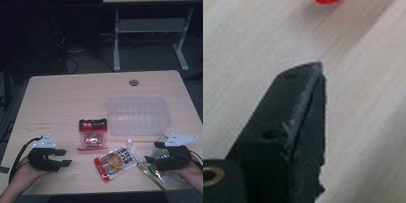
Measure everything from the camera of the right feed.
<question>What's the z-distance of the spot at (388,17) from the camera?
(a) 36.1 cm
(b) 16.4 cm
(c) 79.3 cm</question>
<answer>b</answer>
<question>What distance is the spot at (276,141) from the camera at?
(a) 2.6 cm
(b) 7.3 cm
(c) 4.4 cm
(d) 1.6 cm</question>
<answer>b</answer>
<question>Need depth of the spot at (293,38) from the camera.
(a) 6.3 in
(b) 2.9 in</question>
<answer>a</answer>
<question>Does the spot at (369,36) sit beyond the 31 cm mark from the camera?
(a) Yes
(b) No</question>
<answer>b</answer>
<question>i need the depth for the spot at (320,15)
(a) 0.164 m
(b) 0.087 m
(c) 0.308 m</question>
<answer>a</answer>
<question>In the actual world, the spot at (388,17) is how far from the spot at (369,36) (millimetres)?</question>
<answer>11 mm</answer>
